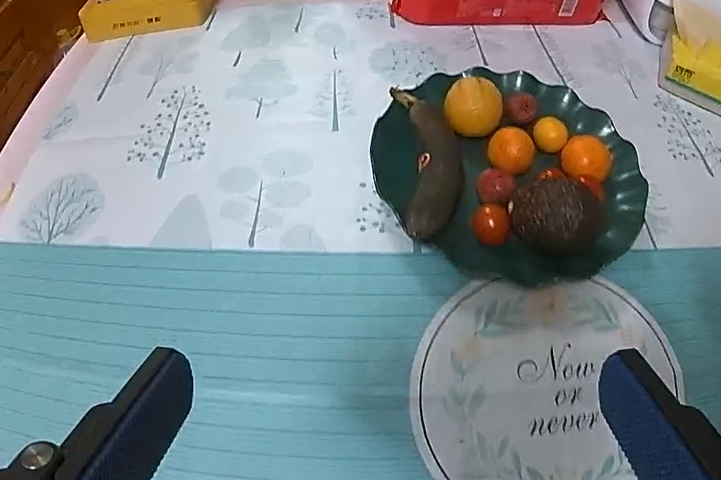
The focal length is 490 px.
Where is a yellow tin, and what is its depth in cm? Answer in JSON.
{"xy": [152, 1], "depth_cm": 52.7}
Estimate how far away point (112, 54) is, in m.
0.530
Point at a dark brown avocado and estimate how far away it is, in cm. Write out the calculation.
Position in the image: (556, 215)
Edges: (538, 252), (574, 179)
Apparent span = √((574 − 538)² + (252 − 179)²) = 81 px
Real span ≈ 5.9 cm
Distance = focal length × real span / apparent span = 490 × 5.9 / 81 = 35.7 cm
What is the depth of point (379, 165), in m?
0.386
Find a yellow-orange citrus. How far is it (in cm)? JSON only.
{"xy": [473, 107], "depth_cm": 40.6}
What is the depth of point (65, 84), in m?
0.496
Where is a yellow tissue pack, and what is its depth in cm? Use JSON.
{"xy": [711, 67], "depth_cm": 46.7}
